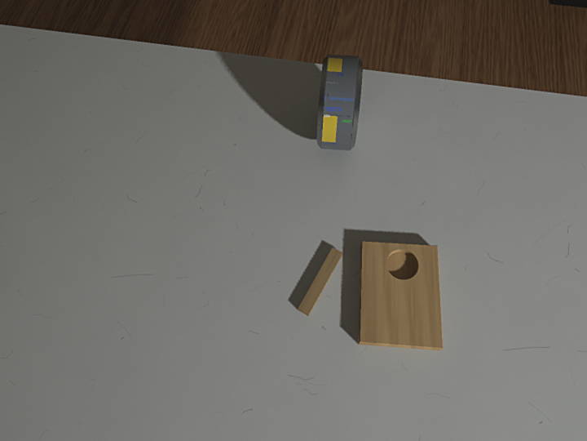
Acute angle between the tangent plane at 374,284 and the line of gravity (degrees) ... 90°
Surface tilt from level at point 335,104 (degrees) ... 40°
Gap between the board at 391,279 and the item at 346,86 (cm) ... 8.6 cm
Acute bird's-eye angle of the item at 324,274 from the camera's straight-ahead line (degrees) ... 34°
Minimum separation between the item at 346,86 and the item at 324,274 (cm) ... 9.2 cm
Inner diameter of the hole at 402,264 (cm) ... 2.8 cm
